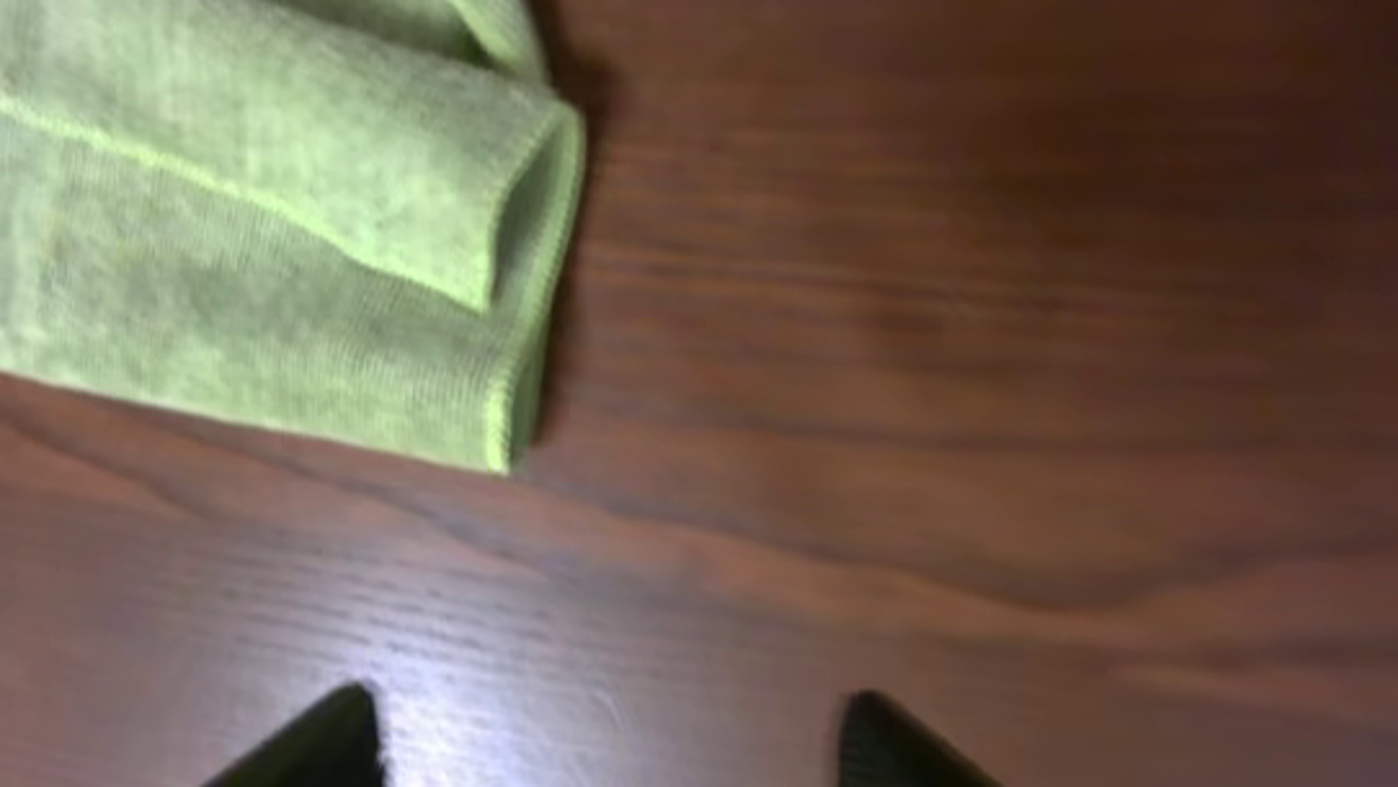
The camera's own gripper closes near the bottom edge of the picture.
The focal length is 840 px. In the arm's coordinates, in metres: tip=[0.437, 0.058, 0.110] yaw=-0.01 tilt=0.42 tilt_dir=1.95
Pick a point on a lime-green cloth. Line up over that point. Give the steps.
Lime-green cloth: pixel (184, 197)
Going straight down, the gripper lands at: (683, 566)
Offset right in the image ≈ -0.131 m
Offset up in the image ≈ 0.095 m
Image right, in the arm's axes = (cos(yaw), sin(yaw)) = (cos(-0.01), sin(-0.01)) = (1.000, -0.010)
Image up, in the arm's axes = (-sin(yaw), cos(yaw)) = (0.010, 1.000)
Move = offset right × image right + offset up × image up = -0.131 × (1.000, -0.010) + 0.095 × (0.010, 1.000) = (-0.130, 0.096) m
Target = tip + move = (0.437, 0.058) + (-0.130, 0.096) = (0.307, 0.154) m
Length of the move = √((-0.130)² + 0.096²) = 0.162 m
Lined up before the move (within 0.02 m)? 0.162 ≥ 0.02, so no
